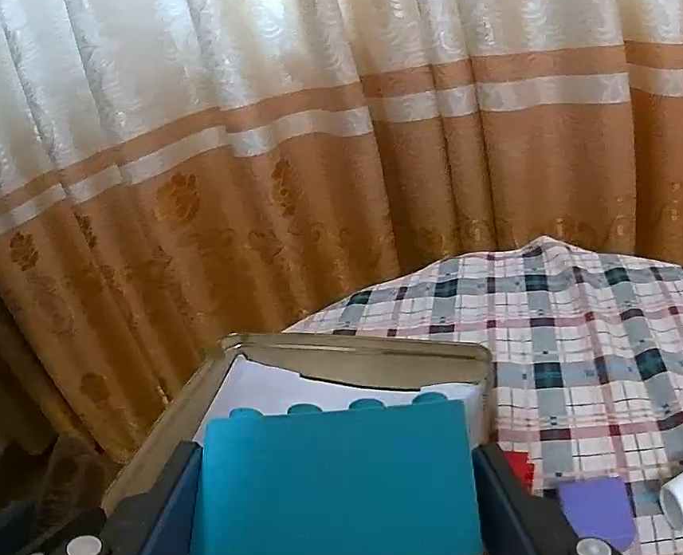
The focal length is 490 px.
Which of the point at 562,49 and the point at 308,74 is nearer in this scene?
the point at 562,49

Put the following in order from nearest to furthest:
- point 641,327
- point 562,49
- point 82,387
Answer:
point 641,327, point 562,49, point 82,387

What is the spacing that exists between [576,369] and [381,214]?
0.37 metres

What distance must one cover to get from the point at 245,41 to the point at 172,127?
184mm

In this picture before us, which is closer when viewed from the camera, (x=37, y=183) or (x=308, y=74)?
(x=308, y=74)

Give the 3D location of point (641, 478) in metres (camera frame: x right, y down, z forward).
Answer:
(0.178, 0.113, 0.231)

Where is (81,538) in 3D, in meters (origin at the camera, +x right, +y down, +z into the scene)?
(-0.047, 0.046, 0.070)

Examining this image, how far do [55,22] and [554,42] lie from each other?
689 millimetres

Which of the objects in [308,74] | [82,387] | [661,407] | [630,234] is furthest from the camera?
[82,387]

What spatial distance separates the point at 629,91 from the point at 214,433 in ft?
1.80

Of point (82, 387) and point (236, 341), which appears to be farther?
point (82, 387)

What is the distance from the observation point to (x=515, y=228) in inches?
23.27

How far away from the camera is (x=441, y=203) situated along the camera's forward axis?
2.028 feet

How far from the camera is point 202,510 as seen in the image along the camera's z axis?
9.8 centimetres

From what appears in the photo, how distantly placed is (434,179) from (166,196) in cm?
39.1

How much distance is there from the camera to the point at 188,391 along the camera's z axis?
0.32 m

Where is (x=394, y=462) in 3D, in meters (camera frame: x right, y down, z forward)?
(0.012, 0.040, 0.100)

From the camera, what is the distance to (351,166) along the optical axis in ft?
2.05

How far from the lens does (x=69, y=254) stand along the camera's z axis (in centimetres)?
84.9

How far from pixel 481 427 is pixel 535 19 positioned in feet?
1.48

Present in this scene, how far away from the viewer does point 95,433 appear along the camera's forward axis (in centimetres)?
104.4

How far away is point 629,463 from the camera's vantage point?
242 mm

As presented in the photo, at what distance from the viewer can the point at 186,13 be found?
2.014 feet
